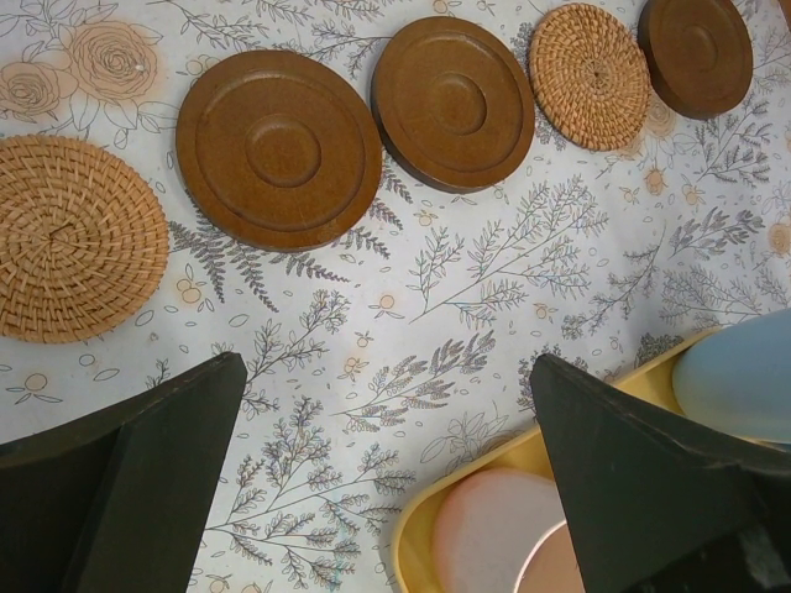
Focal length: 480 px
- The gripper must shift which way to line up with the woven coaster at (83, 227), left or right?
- left
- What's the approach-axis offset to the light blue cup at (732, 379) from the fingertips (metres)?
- 0.068 metres
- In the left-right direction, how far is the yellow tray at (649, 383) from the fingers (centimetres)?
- right by 18.2 centimetres
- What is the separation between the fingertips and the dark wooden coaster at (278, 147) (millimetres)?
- 162 millimetres
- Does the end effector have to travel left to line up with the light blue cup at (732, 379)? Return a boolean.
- false
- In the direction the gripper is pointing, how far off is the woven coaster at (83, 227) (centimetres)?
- 9.0 centimetres
